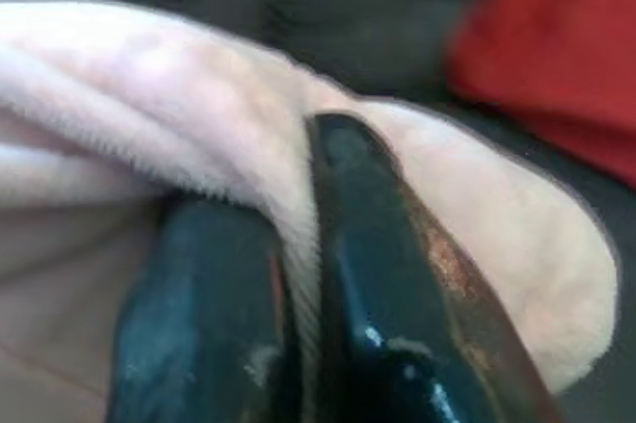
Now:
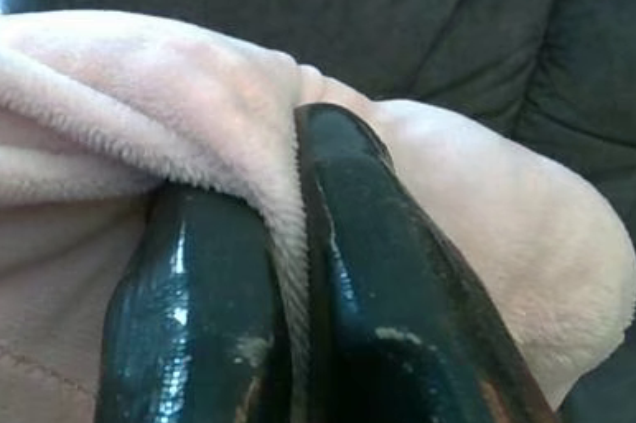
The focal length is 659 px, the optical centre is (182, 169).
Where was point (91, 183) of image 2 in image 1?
moved
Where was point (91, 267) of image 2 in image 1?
moved
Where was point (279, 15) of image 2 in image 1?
out of view
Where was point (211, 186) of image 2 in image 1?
moved
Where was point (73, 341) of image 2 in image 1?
moved
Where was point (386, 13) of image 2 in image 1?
out of view
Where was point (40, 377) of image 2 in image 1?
moved
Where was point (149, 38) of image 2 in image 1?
moved
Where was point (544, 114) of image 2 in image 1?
out of view
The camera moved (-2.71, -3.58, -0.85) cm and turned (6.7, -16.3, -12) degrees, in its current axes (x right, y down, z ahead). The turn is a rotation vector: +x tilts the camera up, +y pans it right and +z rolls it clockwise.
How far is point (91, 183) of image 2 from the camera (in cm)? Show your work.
In image 1: it moved, so can't triangulate
Estimated depth ~ 7.7 cm
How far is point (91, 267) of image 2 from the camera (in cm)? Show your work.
In image 1: it moved, so can't triangulate
Estimated depth ~ 8.3 cm
